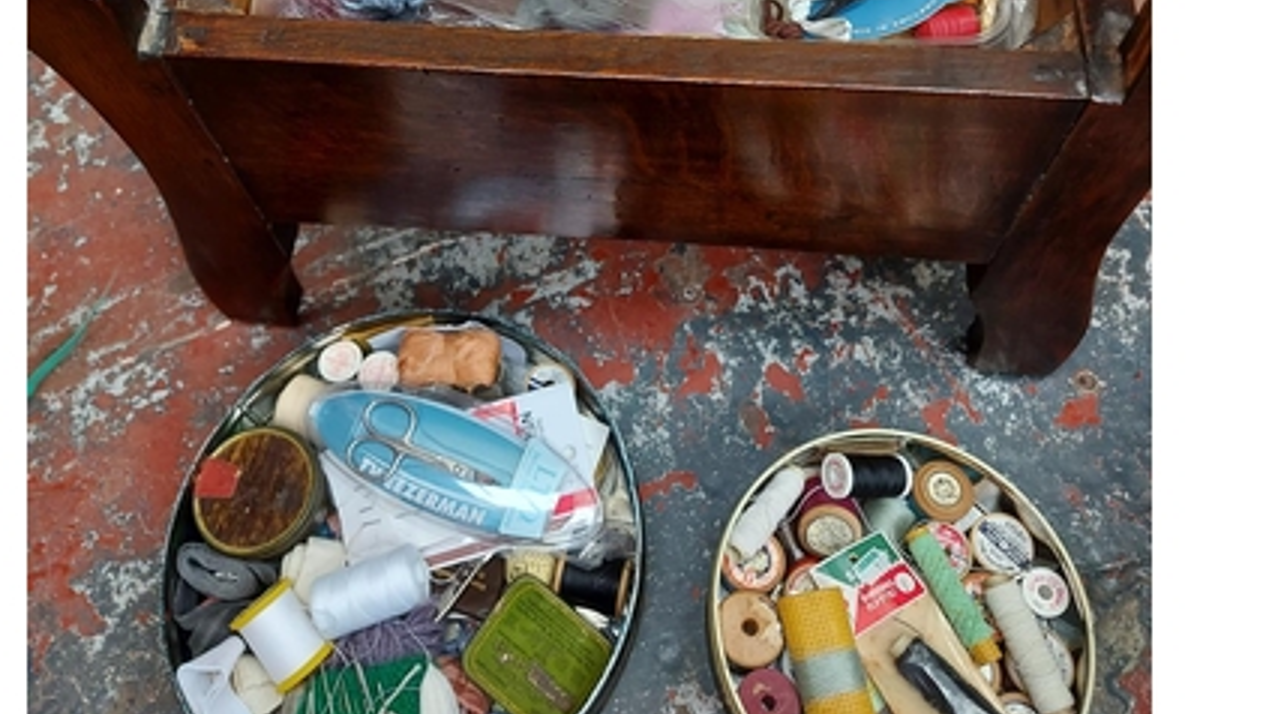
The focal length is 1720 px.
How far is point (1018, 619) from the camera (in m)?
0.851
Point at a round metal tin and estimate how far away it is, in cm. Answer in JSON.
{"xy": [466, 610], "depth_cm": 87.0}
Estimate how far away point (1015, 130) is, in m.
0.736
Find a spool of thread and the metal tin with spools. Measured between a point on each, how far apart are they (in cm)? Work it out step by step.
Spool of thread: pixel (826, 670), depth ~ 83.5 cm
Metal tin with spools: pixel (298, 640), depth ~ 83.4 cm
Difference in the image plane ~ 25.7 cm
Depth difference = 83.5 - 83.4 = 0.1 cm
Distance = sqrt(difference in the image plane**2 + depth difference**2) = sqrt(25.7**2 + 0.1**2) = 25.7 cm
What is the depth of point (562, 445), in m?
0.884
